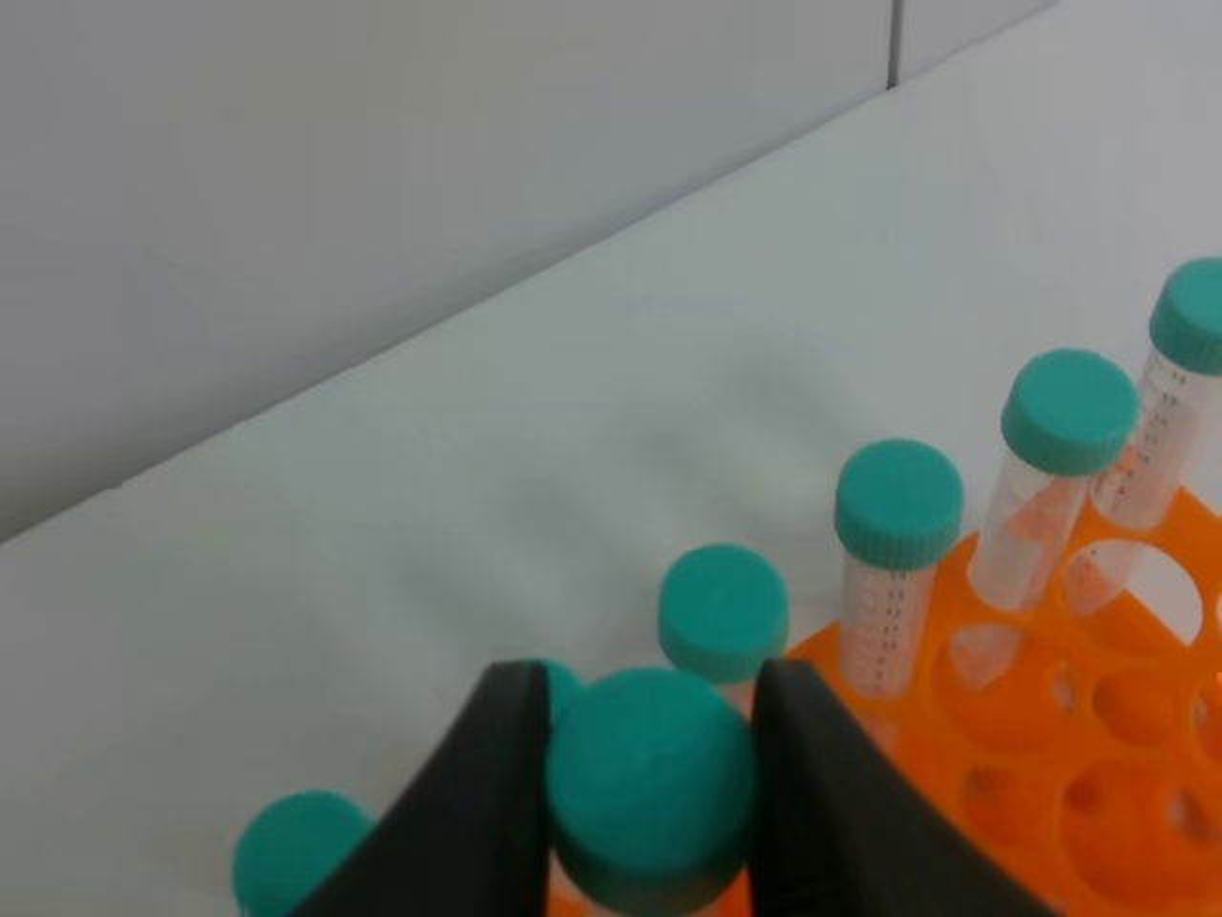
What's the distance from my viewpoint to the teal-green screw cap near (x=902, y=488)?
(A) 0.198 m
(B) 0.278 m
A

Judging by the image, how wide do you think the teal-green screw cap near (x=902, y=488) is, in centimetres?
2.1 cm

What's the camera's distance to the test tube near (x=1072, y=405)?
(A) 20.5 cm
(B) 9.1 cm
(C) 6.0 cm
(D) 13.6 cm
A

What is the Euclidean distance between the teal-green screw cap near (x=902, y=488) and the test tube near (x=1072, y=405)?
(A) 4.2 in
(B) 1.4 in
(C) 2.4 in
B

